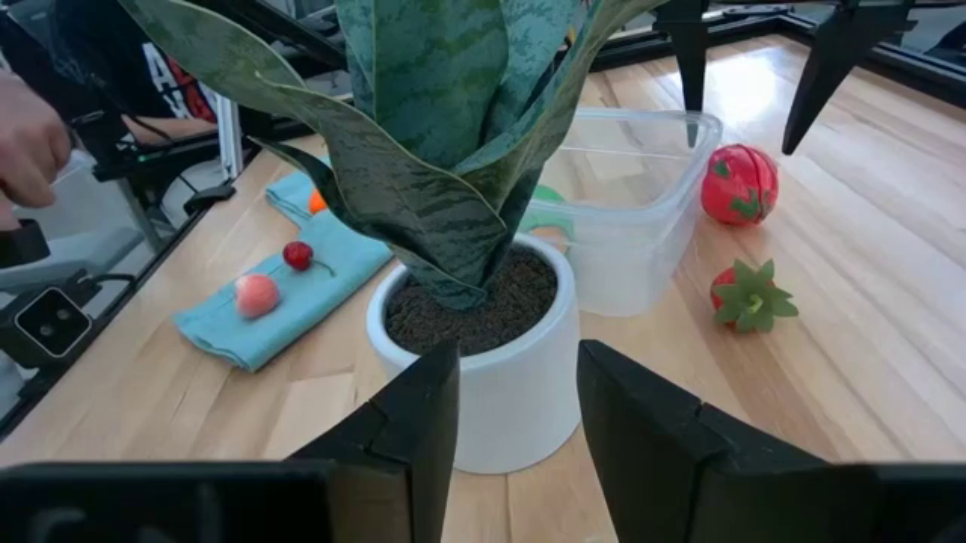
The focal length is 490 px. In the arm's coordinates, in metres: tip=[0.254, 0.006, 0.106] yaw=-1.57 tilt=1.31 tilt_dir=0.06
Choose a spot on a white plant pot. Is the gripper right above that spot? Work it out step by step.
White plant pot: at (518, 377)
Going straight down, the gripper lands: below the image
Error right in the image ≈ -0.010 m
Error up in the image ≈ 0.054 m
Image right, in the arm's axes = (cos(yaw), sin(yaw)) = (cos(-1.57), sin(-1.57)) = (0.001, -1.000)
Image up, in the arm's axes = (-sin(yaw), cos(yaw)) = (1.000, 0.001)
Move = error right * image right + error up * image up = -0.010 * (0.001, -1.000) + 0.054 * (1.000, 0.001) = (0.054, 0.010) m
New position = tip + move = (0.254, 0.006) + (0.054, 0.010) = (0.308, 0.016) m
Distance to move = sqrt(0.054^2 + 0.010^2) = 0.055 m
Lined up (within 0.02 m)? 0.055 >= 0.02, so no
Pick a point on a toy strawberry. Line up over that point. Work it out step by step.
Toy strawberry: at (740, 187)
Going straight down, the gripper lands: below the image
Error right in the image ≈ 0.141 m
Error up in the image ≈ 0.214 m
Image right, in the arm's axes = (cos(yaw), sin(yaw)) = (cos(-1.57), sin(-1.57)) = (0.001, -1.000)
Image up, in the arm's axes = (-sin(yaw), cos(yaw)) = (1.000, 0.001)
Move = error right * image right + error up * image up = 0.141 * (0.001, -1.000) + 0.214 * (1.000, 0.001) = (0.214, -0.141) m
New position = tip + move = (0.254, 0.006) + (0.214, -0.141) = (0.468, -0.135) m
Distance to move = sqrt(0.214^2 + (-0.141)^2) = 0.256 m
Lined up before the move (within 0.02 m)? 0.256 >= 0.02, so no
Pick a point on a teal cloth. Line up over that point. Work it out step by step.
Teal cloth: at (246, 340)
Going straight down, the gripper lands: below the image
Error right in the image ≈ -0.201 m
Error up in the image ≈ 0.168 m
Image right, in the arm's axes = (cos(yaw), sin(yaw)) = (cos(-1.57), sin(-1.57)) = (0.001, -1.000)
Image up, in the arm's axes = (-sin(yaw), cos(yaw)) = (1.000, 0.001)
Move = error right * image right + error up * image up = -0.201 * (0.001, -1.000) + 0.168 * (1.000, 0.001) = (0.168, 0.201) m
New position = tip + move = (0.254, 0.006) + (0.168, 0.201) = (0.422, 0.207) m
Distance to move = sqrt(0.168^2 + 0.201^2) = 0.262 m
Lined up before the move (within 0.02 m)? 0.262 >= 0.02, so no
